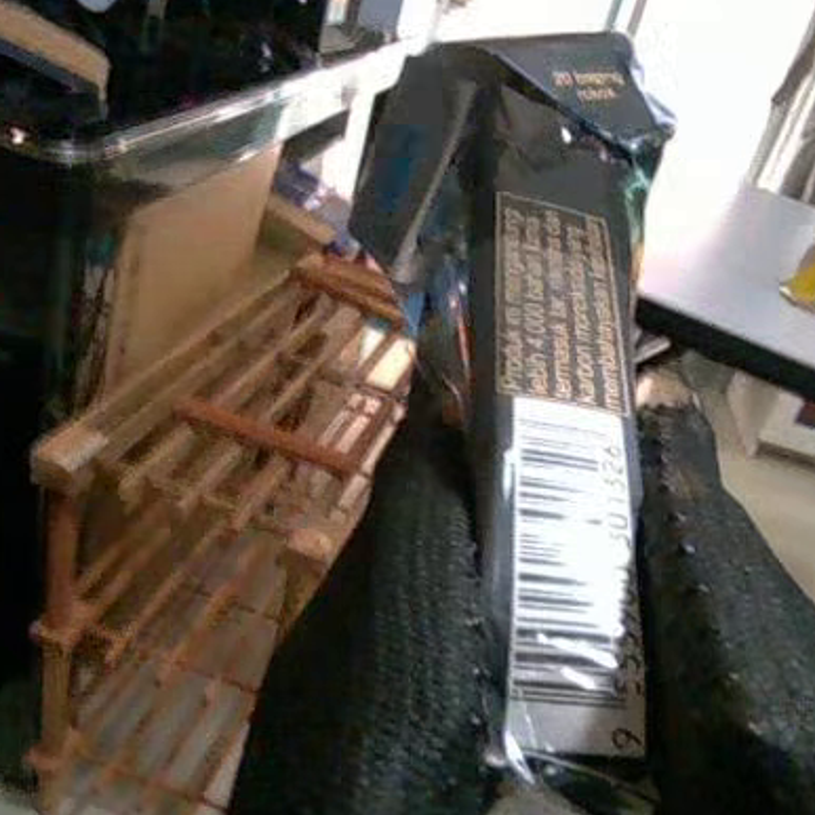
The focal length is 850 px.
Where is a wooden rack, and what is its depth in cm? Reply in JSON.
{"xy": [207, 489], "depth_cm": 65.8}
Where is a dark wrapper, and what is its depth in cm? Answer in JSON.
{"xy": [514, 150], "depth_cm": 9.1}
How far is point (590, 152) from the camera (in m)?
0.094
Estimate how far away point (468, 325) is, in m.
0.082
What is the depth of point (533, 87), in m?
0.094
